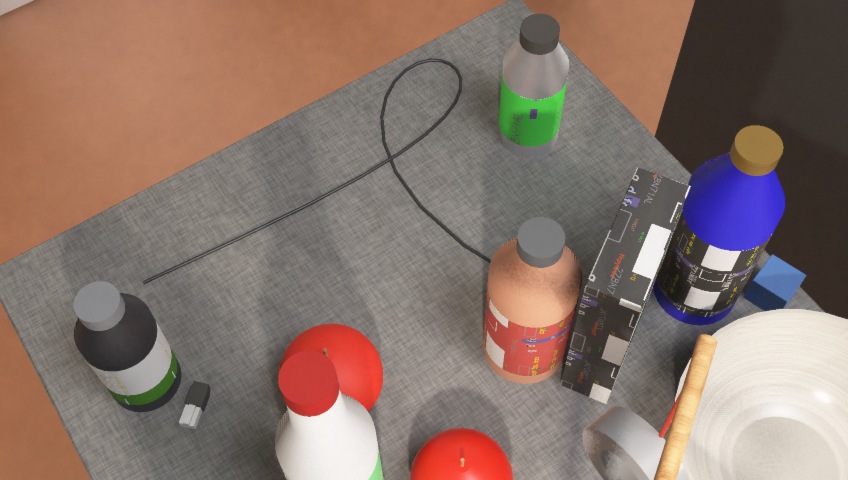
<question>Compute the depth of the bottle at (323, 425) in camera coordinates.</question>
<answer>55.0 cm.</answer>
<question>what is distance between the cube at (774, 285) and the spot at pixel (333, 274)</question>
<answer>34.1 cm.</answer>
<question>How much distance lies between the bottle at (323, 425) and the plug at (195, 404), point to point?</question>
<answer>23.7 cm.</answer>
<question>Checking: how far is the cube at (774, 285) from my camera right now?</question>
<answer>77.8 cm.</answer>
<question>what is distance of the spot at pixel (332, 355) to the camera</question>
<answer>71.1 cm.</answer>
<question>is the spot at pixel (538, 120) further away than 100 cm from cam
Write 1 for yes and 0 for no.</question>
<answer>0</answer>
